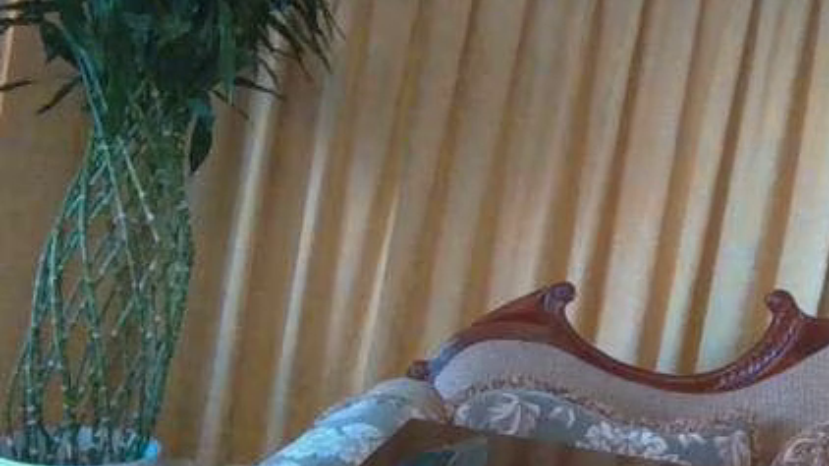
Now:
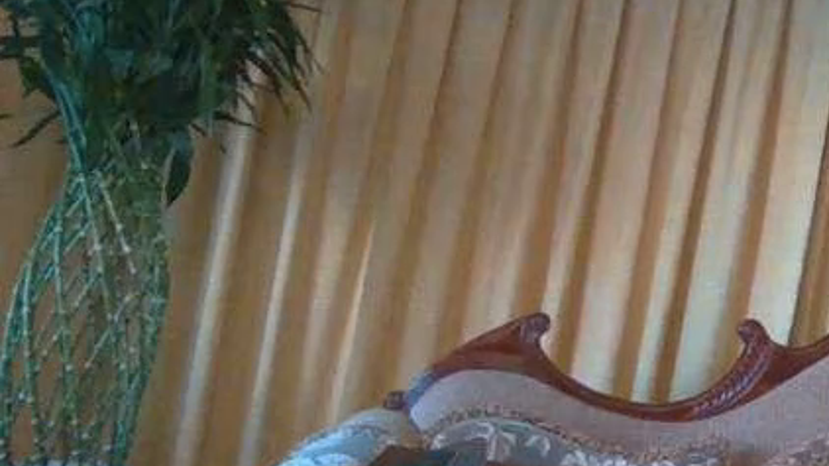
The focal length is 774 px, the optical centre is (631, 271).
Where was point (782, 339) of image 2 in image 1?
[812, 309]
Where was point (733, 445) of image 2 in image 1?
[761, 417]
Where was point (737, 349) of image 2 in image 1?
[766, 319]
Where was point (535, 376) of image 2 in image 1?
[560, 346]
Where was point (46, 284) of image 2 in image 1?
[72, 251]
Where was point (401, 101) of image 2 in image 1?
[424, 66]
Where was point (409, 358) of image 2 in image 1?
[434, 327]
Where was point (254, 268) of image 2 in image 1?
[279, 236]
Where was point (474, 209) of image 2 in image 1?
[498, 176]
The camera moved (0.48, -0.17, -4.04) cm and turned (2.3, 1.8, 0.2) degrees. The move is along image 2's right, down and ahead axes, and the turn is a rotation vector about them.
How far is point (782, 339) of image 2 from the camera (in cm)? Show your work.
Same point in image 1: (812, 309)
Lens distortion: small
Corrected for the turn = (812, 309) rotated by (-2.3, -1.8, -0.2) degrees = (787, 339)
Parallax in x = 787 - 782 = 5 px, too small to triangulate
Depth ≈ 252.6 cm
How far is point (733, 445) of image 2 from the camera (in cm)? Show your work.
Same point in image 1: (761, 417)
Lens distortion: small
Corrected for the turn = (761, 417) rotated by (-2.3, -1.8, -0.2) degrees = (738, 448)
Parallax in x = 738 - 733 = 5 px, too small to triangulate
Depth ≈ 195.3 cm
